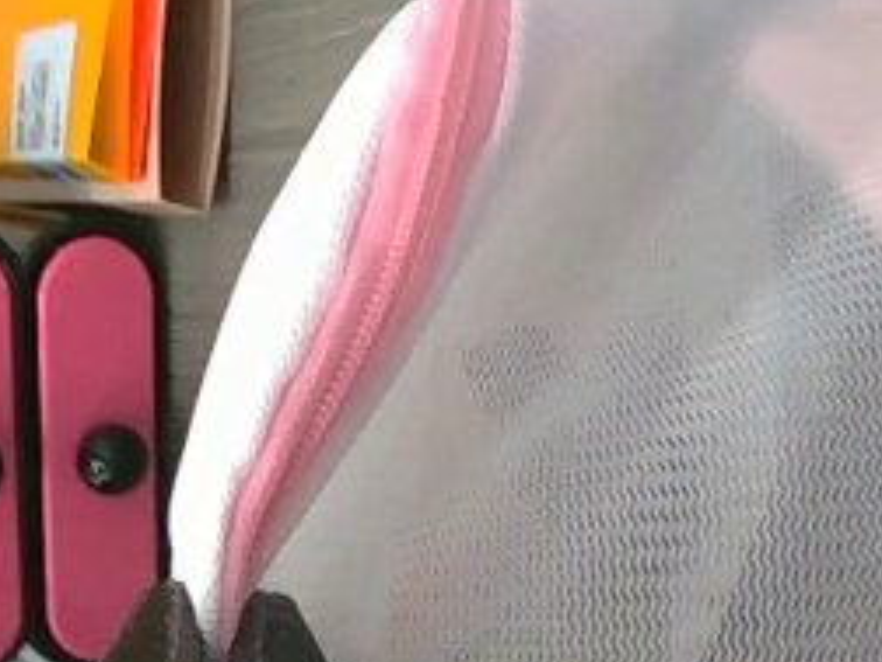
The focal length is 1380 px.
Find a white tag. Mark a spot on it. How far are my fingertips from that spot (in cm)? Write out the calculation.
Where the fingertips would meet: pixel (224, 626), depth ~ 14.9 cm
White tag: pixel (47, 50), depth ~ 54.8 cm
Ahead = object depth - fingertip depth = 54.8 - 14.9 = 39.9 cm
Right of the fingertips ~ -7.8 cm
Down from the fingertips ~ -18.2 cm
Straight-line distance = sqrt(ahead**2 + right**2 + down**2) = sqrt(39.9**2 + (-7.8)**2 + (-18.2)**2) = 44.5 cm
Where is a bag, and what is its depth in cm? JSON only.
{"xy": [778, 408], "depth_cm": 17.8}
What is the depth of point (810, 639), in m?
0.172
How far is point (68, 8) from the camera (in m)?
0.535
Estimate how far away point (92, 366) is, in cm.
56.2
